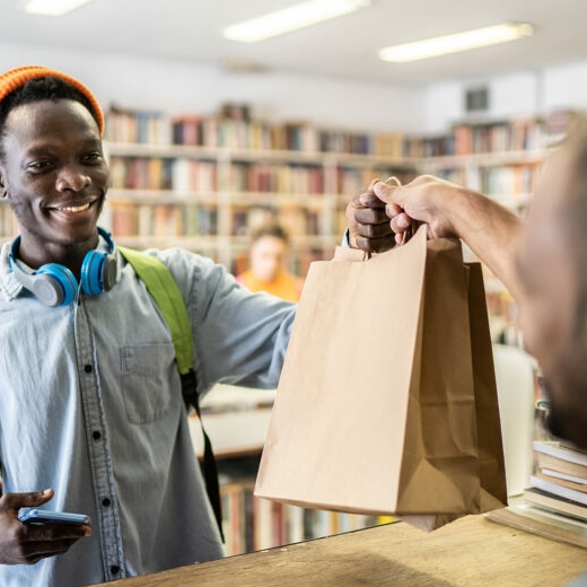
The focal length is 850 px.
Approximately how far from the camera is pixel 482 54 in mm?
6663

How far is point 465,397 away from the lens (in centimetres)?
104

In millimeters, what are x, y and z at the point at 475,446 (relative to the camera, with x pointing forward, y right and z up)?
(1043, 224, -188)

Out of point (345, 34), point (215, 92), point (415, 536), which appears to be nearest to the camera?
point (415, 536)

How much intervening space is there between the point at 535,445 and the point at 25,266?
91 cm

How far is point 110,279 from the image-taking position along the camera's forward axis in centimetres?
148

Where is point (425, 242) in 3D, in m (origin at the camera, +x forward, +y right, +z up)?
(1.03, 0.16, 0.06)

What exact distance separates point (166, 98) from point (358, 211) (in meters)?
6.01

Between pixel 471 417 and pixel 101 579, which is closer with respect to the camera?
pixel 471 417

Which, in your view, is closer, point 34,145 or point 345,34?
point 34,145

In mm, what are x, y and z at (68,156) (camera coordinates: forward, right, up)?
(1466, -385, 234)

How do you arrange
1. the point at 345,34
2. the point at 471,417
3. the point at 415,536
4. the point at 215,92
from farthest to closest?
1. the point at 215,92
2. the point at 345,34
3. the point at 415,536
4. the point at 471,417

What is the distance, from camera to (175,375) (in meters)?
1.51

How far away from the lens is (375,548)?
1239 millimetres

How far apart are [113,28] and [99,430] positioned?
495cm

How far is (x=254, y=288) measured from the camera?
5.69 metres

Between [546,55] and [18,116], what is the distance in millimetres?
5952

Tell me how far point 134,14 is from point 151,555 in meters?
4.59

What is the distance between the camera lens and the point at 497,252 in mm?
1070

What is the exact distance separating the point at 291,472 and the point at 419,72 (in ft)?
22.8

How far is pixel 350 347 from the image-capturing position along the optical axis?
106cm

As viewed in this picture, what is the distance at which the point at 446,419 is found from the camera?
1.02m
